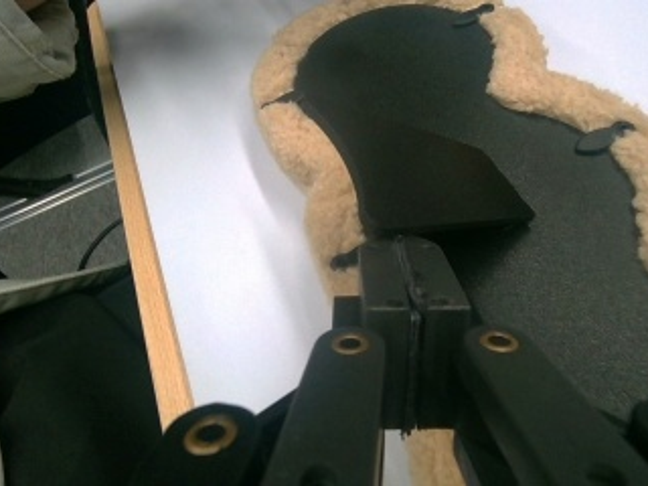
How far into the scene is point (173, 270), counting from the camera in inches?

7.7 inches.

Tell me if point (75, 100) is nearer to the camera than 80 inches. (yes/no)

Yes.

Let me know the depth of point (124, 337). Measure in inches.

10.4 inches.

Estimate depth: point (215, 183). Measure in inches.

8.6 inches.

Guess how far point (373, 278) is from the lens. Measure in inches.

3.5 inches.

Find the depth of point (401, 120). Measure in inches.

7.1 inches.

